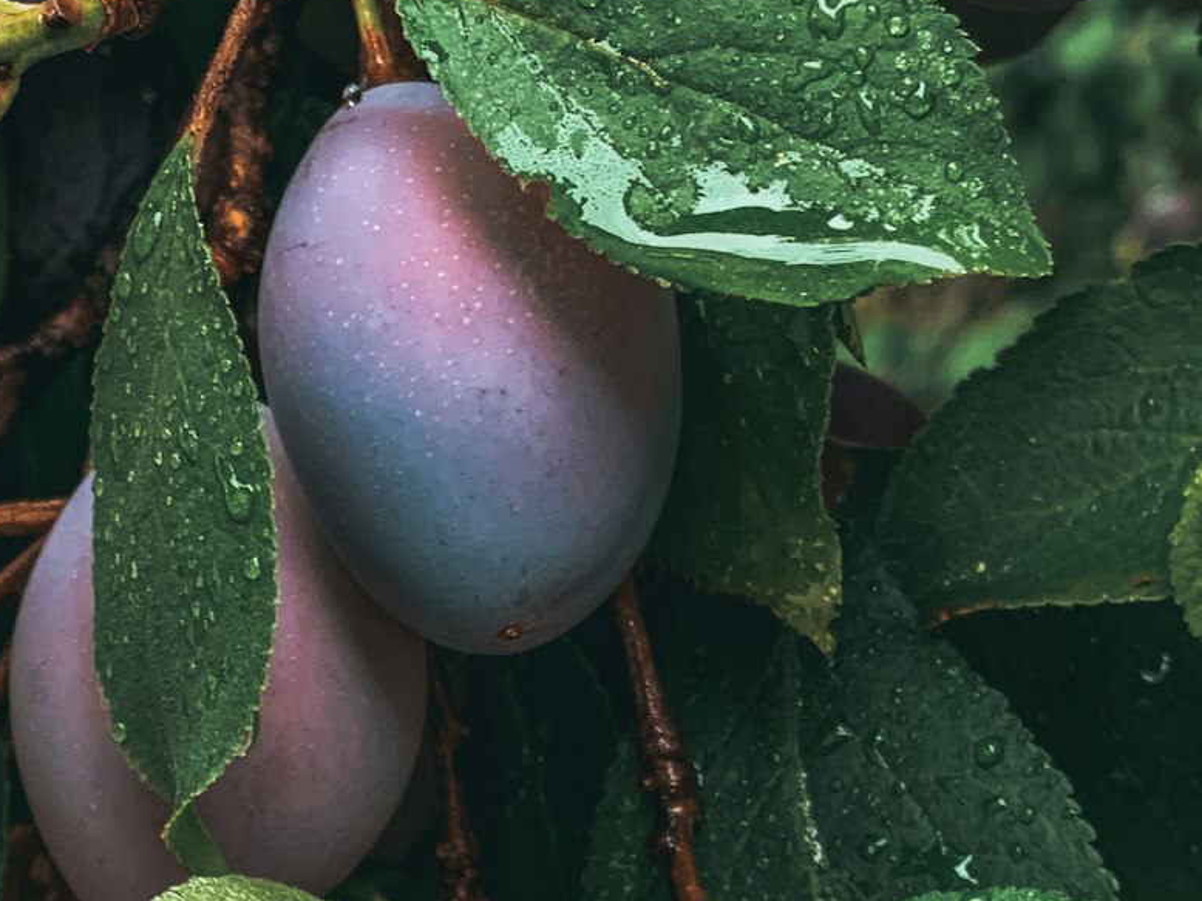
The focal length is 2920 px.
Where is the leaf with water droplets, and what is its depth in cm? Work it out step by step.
Position in the image: (179, 507)
Endpoints: (173, 155), (186, 804)
Apparent span = sqrt((186 - 173)**2 + (804 - 155)**2) = 649 px
Physical span ~ 5.2 cm
Depth = focal length * physical span / apparent span = 2920 * 5.2 / 649 = 23.4 cm
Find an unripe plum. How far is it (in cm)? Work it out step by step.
Position in the image: (461, 379)
Endpoints: (349, 107), (564, 631)
Apparent span = sqrt((564 - 349)**2 + (631 - 107)**2) = 566 px
Physical span ~ 4.7 cm
Depth = focal length * physical span / apparent span = 2920 * 4.7 / 566 = 24.2 cm
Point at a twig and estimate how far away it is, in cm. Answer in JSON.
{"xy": [458, 838], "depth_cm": 29.4}
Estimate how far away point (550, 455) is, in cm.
24.2
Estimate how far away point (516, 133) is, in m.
0.226
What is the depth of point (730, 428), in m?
0.259
